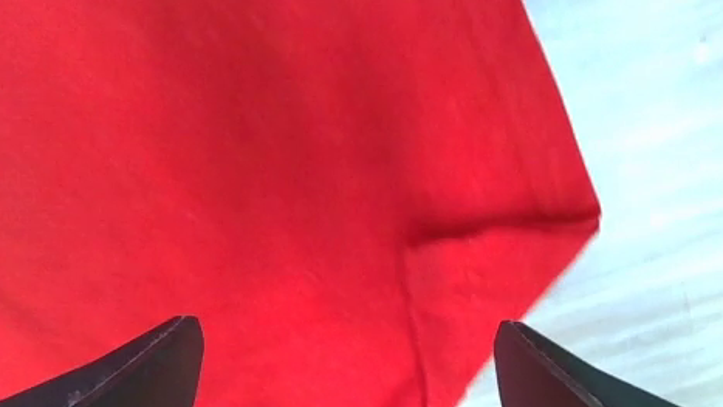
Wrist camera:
Question: Is the red cloth at [265, 115] rightward of where the gripper currently is?
Answer: no

Question: 7 inches forward along the gripper axis — would that still leave it short of the red cloth at [265, 115]?
Answer: no

